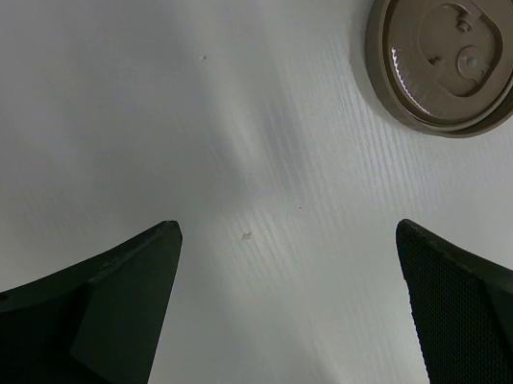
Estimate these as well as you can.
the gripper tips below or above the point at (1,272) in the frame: Above
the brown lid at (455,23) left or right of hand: Right
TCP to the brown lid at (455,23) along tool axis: 14.4cm
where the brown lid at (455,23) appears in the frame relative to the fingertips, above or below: Above
